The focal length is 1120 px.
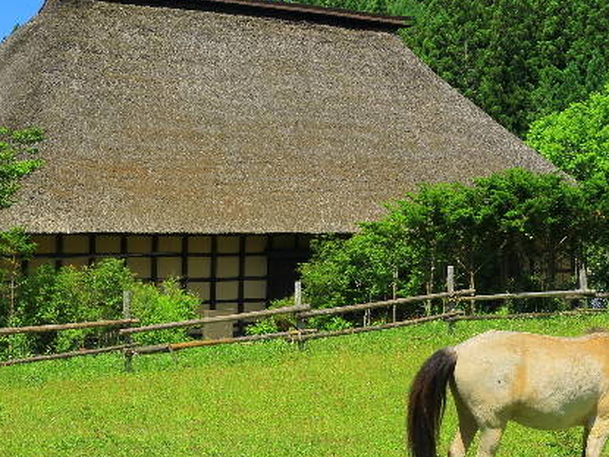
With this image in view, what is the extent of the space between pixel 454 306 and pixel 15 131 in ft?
32.3

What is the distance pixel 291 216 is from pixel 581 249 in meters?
7.01

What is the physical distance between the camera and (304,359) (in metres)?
18.1

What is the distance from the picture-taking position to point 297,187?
25.9 m

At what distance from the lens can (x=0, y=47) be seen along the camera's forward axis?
30759mm

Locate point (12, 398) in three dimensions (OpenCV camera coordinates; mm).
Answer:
(-3787, 2206, 14994)

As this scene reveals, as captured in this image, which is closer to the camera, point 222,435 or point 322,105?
point 222,435

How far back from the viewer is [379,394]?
1452 centimetres

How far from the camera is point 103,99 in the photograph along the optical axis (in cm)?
2636

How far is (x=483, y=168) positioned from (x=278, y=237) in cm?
668

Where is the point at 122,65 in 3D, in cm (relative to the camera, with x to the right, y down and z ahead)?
(-447, -401, 2777)

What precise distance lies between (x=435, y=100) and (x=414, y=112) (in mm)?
1365

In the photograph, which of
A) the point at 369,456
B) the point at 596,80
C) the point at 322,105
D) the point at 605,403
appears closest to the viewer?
the point at 605,403

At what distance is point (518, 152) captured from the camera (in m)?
31.2

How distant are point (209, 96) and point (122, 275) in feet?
26.1

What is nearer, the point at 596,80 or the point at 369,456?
the point at 369,456

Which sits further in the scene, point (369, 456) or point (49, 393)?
point (49, 393)

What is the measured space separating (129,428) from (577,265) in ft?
55.7

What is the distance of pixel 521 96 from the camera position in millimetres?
52896

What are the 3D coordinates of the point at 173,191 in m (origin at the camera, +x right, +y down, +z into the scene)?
(-2.80, -0.79, 24.34)

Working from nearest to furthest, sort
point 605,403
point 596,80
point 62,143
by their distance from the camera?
point 605,403 → point 62,143 → point 596,80

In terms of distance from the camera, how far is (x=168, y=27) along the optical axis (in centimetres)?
2966

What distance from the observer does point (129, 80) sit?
27.4 metres
